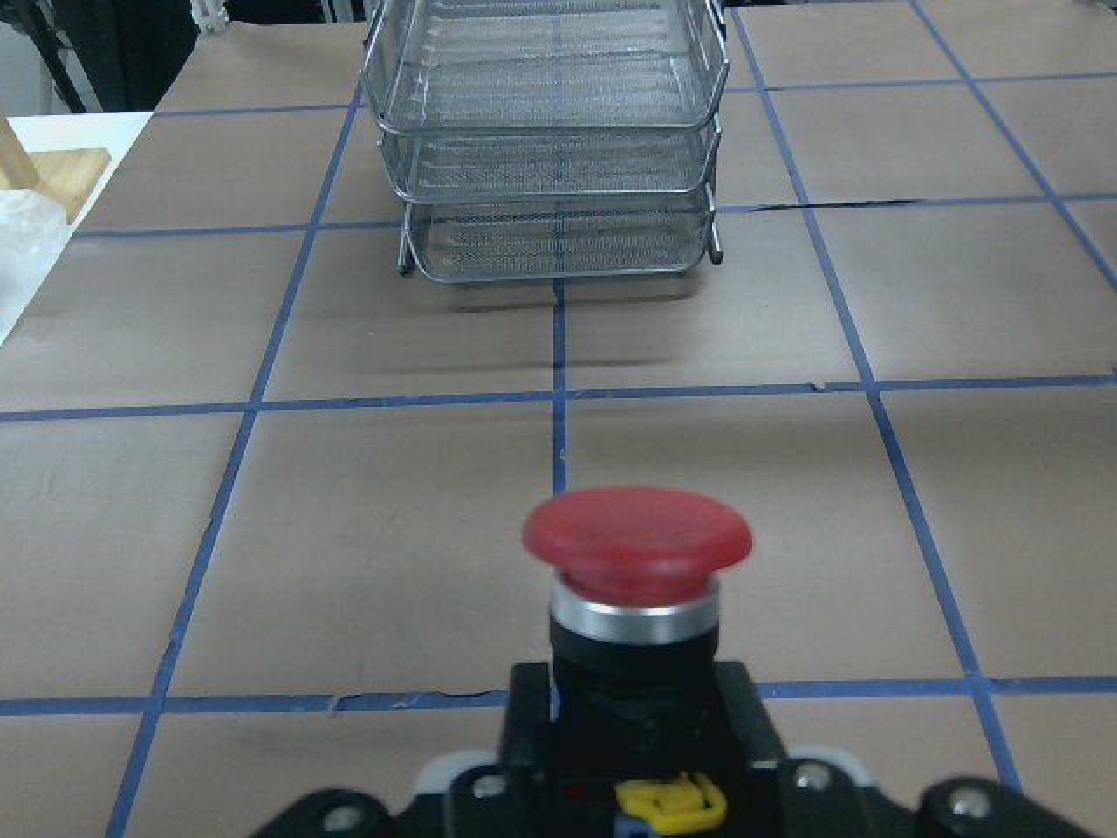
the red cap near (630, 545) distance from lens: 12.4 cm
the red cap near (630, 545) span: 3.7 cm
